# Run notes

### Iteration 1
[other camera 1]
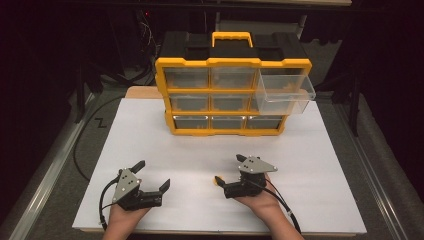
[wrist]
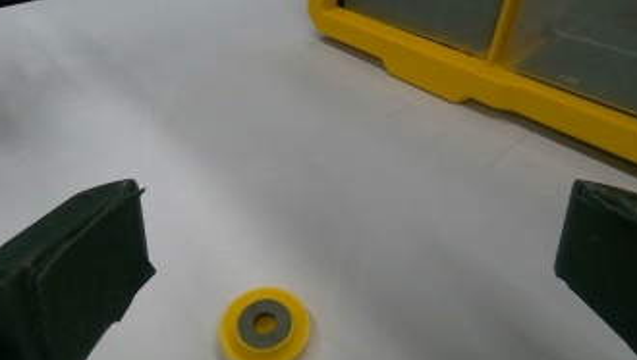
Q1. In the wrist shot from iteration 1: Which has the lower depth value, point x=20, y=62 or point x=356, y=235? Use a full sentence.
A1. Looking at point x=20, y=62 and point x=356, y=235, the camera sits closer to point x=356, y=235.


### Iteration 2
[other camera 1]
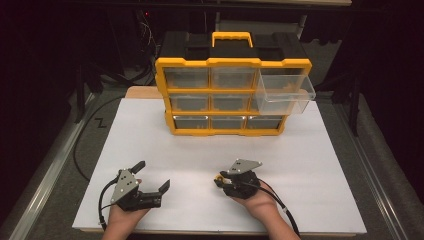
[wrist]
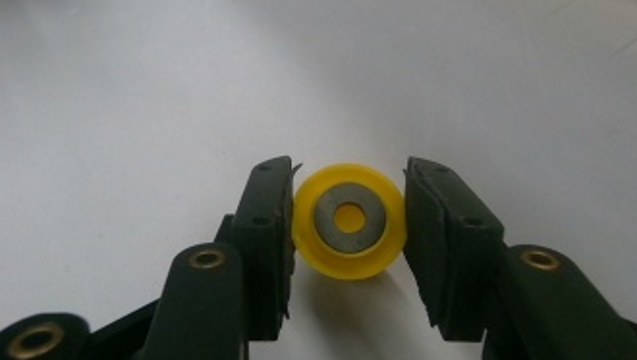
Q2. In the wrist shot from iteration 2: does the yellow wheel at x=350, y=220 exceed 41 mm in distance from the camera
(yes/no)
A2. Yes.


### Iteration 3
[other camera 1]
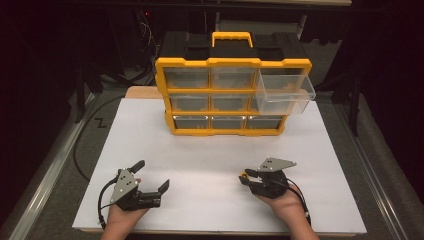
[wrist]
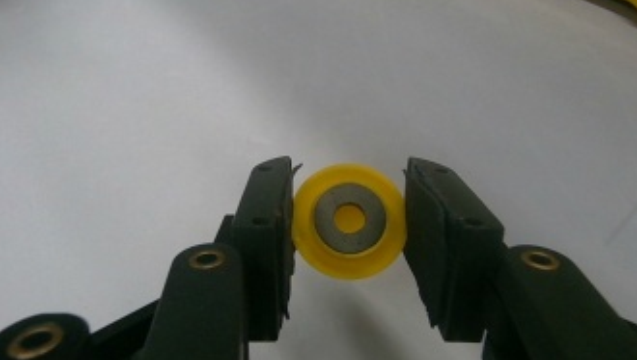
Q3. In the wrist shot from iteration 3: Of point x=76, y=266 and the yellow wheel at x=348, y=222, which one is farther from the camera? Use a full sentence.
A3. Ranking the yellow wheel at x=348, y=222 and point x=76, y=266 by depth, the farther comes out as point x=76, y=266.

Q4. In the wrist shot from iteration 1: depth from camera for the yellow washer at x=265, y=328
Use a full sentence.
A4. The yellow washer at x=265, y=328 has a depth from the camera of 140 mm.

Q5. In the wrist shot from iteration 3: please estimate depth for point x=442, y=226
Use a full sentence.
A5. The image puts point x=442, y=226 at a depth of 73 mm.

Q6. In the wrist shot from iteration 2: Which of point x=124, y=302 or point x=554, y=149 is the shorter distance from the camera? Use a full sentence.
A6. Comparing how far point x=124, y=302 and point x=554, y=149 are from the camera, the nearer is point x=124, y=302.

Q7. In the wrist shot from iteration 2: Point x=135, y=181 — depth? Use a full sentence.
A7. Point x=135, y=181 sits 139 mm from the camera.

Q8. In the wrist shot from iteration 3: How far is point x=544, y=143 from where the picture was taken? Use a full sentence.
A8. Relative to the camera, point x=544, y=143 sits at a depth of 159 mm.

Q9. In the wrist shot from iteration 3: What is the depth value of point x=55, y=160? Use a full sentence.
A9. The camera sees point x=55, y=160 at a depth of 168 mm.

